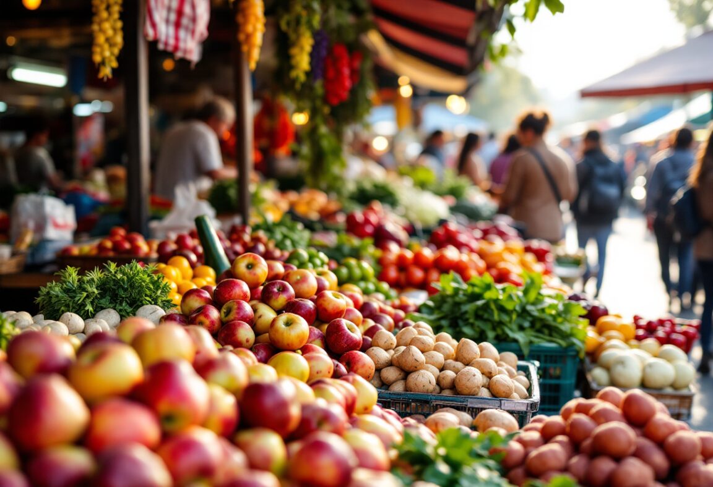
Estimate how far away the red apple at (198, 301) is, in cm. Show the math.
Opposite edges: (181, 312), (211, 296)
Actual size ≈ 15.6 cm
Size in pixels = √((211 - 181)² + (312 - 296)²) = 34 px
Focal length ≈ 650 px
Depth = focal length · actual size / size in pixels = 650 · 15.6 / 34 = 298.2 cm
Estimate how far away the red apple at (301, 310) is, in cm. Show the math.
Opposite edges: (288, 302), (316, 318)
Actual size ≈ 14.8 cm
Size in pixels = √((316 - 288)² + (318 - 302)²) = 32 px
Depth = focal length · actual size / size in pixels = 650 · 14.8 / 32 = 300.6 cm
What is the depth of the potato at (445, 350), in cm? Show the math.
Opposite edges: (435, 342), (454, 358)
Actual size ≈ 12.0 cm
Size in pixels = √((454 - 435)² + (358 - 342)²) = 25 px
Depth = focal length · actual size / size in pixels = 650 · 12.0 / 25 = 312.0 cm
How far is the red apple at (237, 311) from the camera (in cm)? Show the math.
Opposite edges: (220, 312), (253, 312)
Actual size ≈ 14.6 cm
Size in pixels = 253 - 220 = 33 px
Depth = focal length · actual size / size in pixels = 650 · 14.6 / 33 = 287.6 cm
